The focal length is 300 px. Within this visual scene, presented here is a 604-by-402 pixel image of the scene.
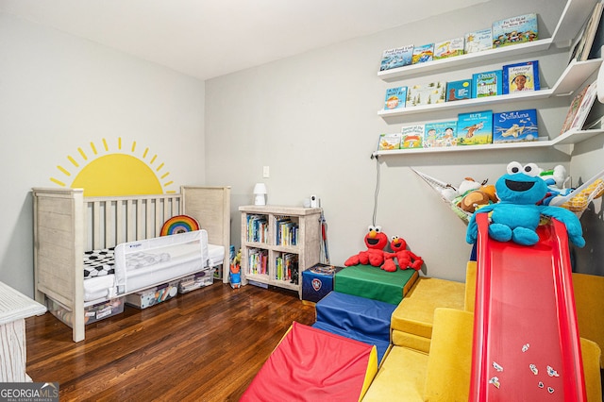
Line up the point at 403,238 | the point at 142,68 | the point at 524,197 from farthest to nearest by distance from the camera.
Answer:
the point at 142,68, the point at 403,238, the point at 524,197

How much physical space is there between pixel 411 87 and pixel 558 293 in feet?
5.82

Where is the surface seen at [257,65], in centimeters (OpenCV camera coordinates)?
(-48, -146, 320)

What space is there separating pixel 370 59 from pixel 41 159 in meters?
2.82

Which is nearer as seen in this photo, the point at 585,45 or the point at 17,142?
the point at 585,45

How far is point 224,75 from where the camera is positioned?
11.4 feet

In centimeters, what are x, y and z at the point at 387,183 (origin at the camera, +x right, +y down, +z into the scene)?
(72, -15, 249)

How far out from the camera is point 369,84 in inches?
100

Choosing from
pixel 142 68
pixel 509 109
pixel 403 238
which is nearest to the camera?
pixel 509 109

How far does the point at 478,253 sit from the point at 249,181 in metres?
2.49

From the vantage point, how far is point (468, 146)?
205 centimetres

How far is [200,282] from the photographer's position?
287 centimetres

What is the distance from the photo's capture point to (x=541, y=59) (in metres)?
1.94

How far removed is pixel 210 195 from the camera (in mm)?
3084

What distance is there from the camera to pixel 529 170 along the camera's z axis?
1510 millimetres

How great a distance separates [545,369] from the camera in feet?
3.18

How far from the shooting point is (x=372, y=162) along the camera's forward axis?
255 cm

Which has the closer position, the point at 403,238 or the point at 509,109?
the point at 509,109

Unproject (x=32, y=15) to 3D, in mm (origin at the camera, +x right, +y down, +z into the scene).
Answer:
(-2016, -1388, 2225)

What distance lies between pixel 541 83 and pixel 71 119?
3578 millimetres

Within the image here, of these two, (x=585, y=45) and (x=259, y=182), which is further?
(x=259, y=182)

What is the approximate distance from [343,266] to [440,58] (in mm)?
1841

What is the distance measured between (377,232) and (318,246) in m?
0.59
